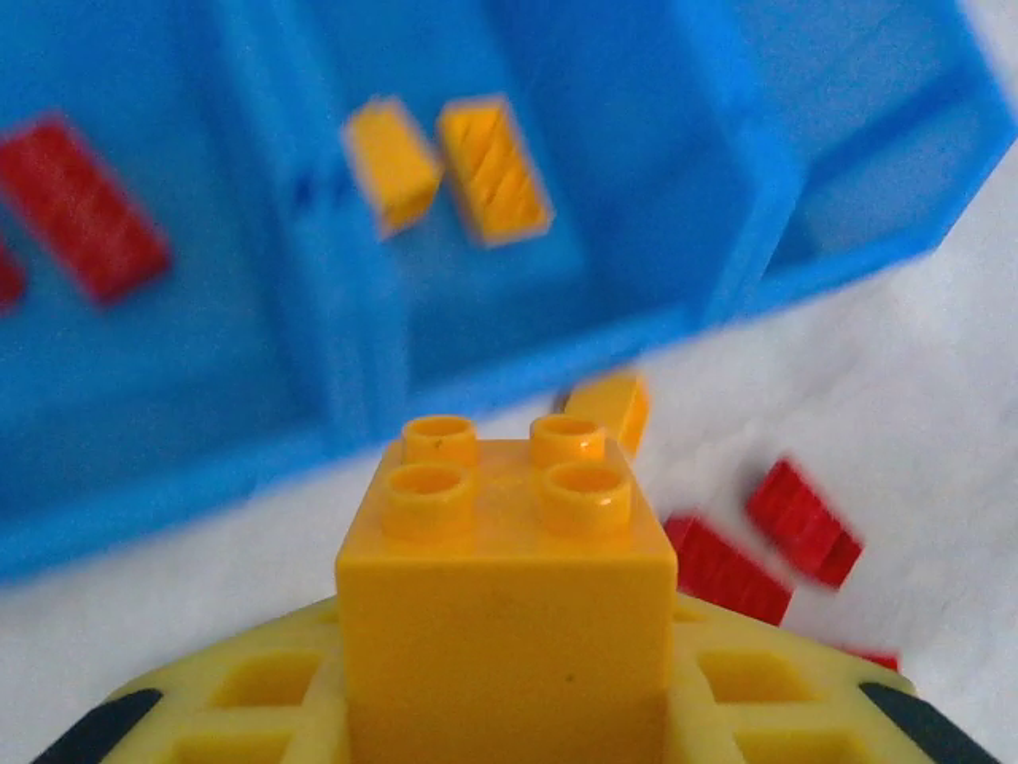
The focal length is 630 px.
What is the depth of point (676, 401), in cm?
31.6
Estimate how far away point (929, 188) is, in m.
0.304
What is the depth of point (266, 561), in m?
0.239
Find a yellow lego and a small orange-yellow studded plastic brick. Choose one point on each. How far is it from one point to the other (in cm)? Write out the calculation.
Yellow lego: at (398, 171), depth ~ 25.4 cm
Small orange-yellow studded plastic brick: at (500, 191), depth ~ 27.8 cm
Gap across the image ~ 4.1 cm
Depth gap = 27.8 - 25.4 = 2.4 cm
Total distance = sqrt(gap across the image**2 + depth gap**2) = sqrt(4.1**2 + 2.4**2) = 4.8 cm
